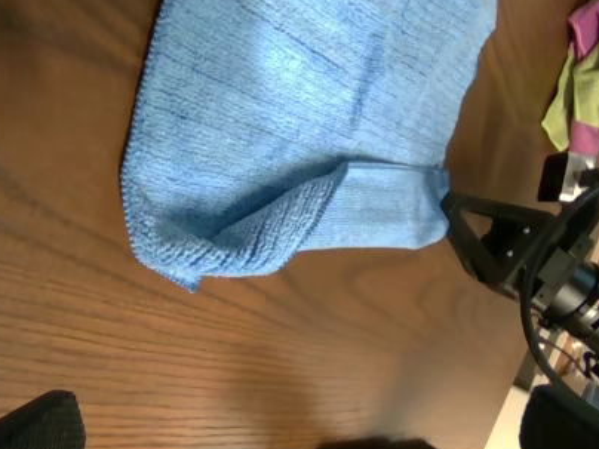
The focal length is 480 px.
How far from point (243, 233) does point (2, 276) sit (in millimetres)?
112

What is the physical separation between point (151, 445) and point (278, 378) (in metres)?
0.102

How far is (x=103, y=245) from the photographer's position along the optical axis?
0.711 ft

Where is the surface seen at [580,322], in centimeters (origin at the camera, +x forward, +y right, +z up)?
(37.1, 21.7, -7.6)

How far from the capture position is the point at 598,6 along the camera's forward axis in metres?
0.563

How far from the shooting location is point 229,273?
0.248 meters

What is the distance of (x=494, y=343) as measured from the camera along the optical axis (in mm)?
746

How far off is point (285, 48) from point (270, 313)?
16.5 cm

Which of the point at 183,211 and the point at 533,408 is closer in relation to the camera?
the point at 533,408

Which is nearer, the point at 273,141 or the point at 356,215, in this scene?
the point at 273,141

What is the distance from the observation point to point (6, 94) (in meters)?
0.173

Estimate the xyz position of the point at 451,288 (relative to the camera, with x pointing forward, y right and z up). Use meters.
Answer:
(0.543, 0.171, -0.072)

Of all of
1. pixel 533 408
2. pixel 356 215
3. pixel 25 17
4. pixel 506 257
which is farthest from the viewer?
pixel 506 257

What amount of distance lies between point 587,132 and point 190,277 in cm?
61.8

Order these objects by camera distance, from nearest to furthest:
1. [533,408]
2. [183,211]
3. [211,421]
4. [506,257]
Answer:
[533,408], [183,211], [211,421], [506,257]

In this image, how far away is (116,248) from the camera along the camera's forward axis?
222 millimetres

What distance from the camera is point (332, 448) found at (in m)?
0.444

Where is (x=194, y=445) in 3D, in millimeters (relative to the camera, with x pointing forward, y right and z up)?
(302, -67, -142)

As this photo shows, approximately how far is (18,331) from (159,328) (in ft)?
0.233

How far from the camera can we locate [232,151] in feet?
0.835

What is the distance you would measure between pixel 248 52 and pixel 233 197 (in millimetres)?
75

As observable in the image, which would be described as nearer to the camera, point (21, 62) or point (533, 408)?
point (533, 408)

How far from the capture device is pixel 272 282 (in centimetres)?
31.1
